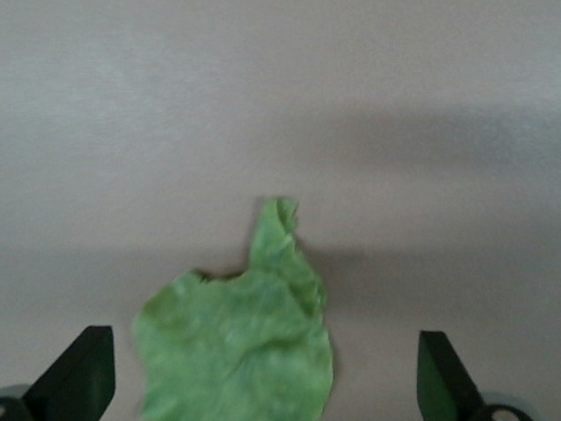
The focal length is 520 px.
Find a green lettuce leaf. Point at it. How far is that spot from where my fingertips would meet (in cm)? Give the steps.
Where the fingertips would meet: at (266, 355), depth ≈ 16.4 cm
Green lettuce leaf: at (236, 355), depth ≈ 26.9 cm
Ahead = object depth - fingertip depth = 26.9 - 16.4 = 10.5 cm
Right of the fingertips ≈ -2.2 cm
Down from the fingertips ≈ 3.9 cm
Distance = sqrt(ahead^2 + right^2 + down^2) = sqrt(10.5^2 + (-2.2)^2 + 3.9^2) = 11.4 cm
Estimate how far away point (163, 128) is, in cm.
26.6
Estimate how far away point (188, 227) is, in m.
0.27
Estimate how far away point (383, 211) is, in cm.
27.0
